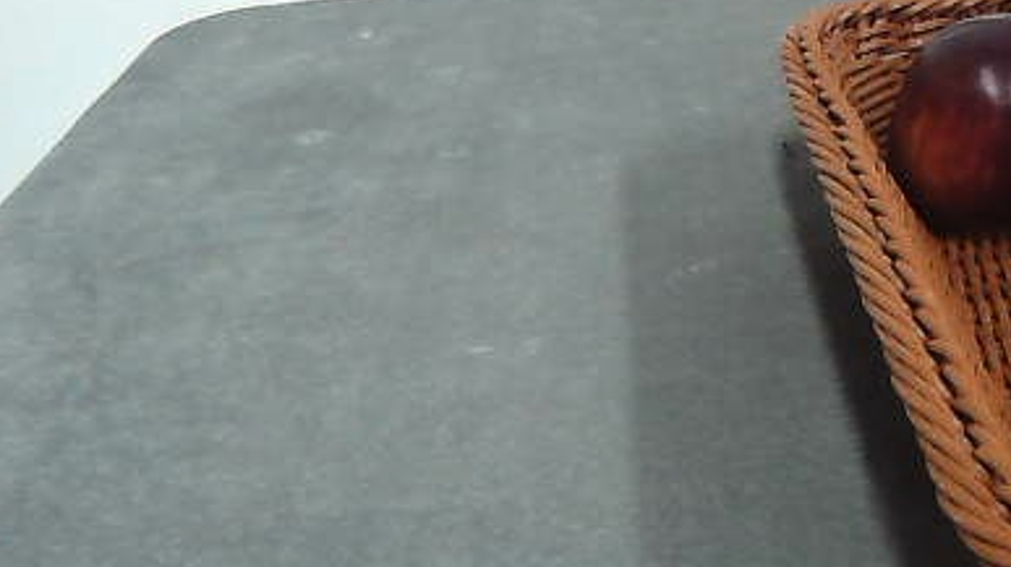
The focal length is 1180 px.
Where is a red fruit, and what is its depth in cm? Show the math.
Pixel: (999, 126)
Edge pixels: (989, 17), (1001, 221)
Span in the image = sqrt((1001 - 989)^2 + (221 - 17)^2) = 204 px
Physical span: about 6.0 cm
Depth = focal length * physical span / span in the image = 1180 * 6.0 / 204 = 34.7 cm
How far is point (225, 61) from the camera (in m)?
0.668
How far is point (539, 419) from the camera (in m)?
0.342
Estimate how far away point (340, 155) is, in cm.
52.0
